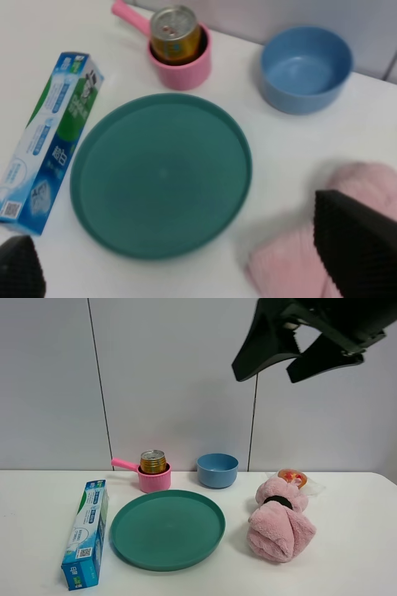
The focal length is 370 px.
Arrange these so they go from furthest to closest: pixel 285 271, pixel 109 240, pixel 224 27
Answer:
pixel 224 27, pixel 109 240, pixel 285 271

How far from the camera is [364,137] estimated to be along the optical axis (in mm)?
452

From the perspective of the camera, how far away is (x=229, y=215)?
41.3cm

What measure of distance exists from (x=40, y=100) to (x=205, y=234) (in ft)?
0.894

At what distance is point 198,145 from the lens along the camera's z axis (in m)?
0.468

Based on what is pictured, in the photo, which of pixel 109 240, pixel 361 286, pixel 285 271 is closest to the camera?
pixel 361 286

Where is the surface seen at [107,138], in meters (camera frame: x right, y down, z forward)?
(-0.114, -0.017, 0.480)

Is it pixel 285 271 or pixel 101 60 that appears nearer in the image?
pixel 285 271

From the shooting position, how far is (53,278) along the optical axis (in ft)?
1.344

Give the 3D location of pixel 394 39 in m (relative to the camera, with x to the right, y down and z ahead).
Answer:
(0.227, -0.129, 0.432)

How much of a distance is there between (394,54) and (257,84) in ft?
0.544

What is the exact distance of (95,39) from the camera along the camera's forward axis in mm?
599

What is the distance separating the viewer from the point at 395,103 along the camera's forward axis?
1.548ft

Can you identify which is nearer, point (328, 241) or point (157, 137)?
point (328, 241)

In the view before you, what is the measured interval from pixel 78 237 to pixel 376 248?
1.289 ft

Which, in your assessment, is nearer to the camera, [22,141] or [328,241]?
[328,241]

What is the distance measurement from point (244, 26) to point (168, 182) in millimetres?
250

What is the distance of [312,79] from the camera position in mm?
490

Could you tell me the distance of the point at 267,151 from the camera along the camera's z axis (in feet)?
1.504

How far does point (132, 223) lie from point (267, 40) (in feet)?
1.022

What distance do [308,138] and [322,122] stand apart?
0.098 ft

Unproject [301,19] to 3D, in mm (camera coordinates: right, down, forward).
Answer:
(131, -166, 472)

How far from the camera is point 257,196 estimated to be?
1.411 ft
